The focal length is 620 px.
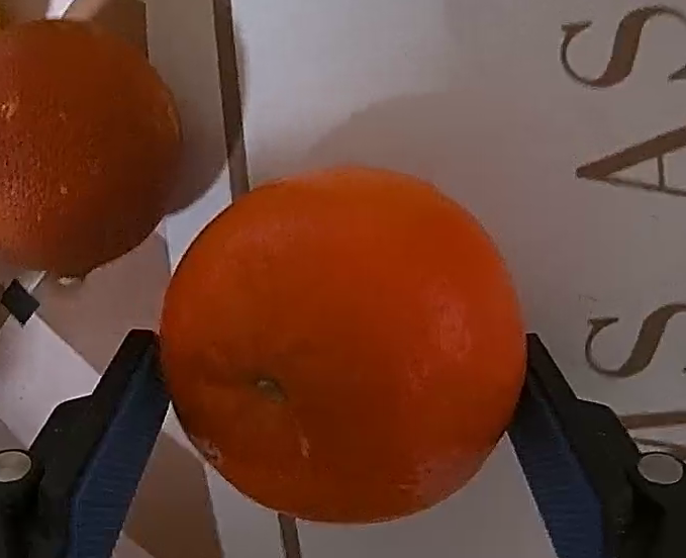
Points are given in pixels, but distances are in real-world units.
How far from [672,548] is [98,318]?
5.83 inches

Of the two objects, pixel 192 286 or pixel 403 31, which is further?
pixel 403 31

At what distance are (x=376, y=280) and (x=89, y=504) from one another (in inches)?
1.95

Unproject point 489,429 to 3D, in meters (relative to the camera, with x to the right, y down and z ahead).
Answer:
(0.022, 0.024, 0.093)

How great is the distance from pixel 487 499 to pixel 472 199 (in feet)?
0.23

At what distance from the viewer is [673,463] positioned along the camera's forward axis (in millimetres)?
75

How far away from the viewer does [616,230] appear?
0.12 meters

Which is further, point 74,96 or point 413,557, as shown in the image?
point 413,557

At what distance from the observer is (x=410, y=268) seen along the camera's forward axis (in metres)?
0.09

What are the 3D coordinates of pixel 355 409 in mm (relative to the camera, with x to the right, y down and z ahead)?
(2, 18, 86)

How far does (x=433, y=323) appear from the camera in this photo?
0.283 ft

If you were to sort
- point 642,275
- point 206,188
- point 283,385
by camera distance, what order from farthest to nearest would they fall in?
point 206,188, point 642,275, point 283,385

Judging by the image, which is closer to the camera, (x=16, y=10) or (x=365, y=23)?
(x=365, y=23)

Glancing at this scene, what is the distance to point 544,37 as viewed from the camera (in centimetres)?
11.2

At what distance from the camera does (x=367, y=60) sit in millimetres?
125

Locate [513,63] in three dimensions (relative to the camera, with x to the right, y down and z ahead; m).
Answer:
(0.034, -0.042, 0.115)

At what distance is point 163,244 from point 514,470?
0.326ft

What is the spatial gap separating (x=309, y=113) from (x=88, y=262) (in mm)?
57

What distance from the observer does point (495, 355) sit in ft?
0.30

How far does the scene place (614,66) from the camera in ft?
0.36

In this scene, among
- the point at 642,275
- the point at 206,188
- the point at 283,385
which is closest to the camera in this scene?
the point at 283,385

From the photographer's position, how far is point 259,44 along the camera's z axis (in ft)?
0.43
